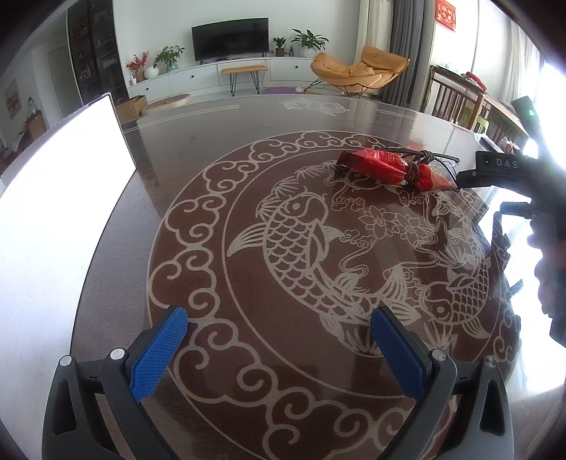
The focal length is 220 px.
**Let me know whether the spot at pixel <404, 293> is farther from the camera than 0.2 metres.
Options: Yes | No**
No

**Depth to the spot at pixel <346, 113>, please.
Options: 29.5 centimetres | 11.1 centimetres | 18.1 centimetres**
29.5 centimetres

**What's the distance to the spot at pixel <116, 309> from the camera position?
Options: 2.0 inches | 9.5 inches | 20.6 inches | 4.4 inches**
4.4 inches

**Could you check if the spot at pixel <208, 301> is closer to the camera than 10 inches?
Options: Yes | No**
Yes

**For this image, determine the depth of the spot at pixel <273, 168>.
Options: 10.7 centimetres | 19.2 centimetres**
19.2 centimetres

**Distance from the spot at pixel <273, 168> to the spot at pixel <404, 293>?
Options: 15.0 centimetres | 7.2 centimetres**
15.0 centimetres

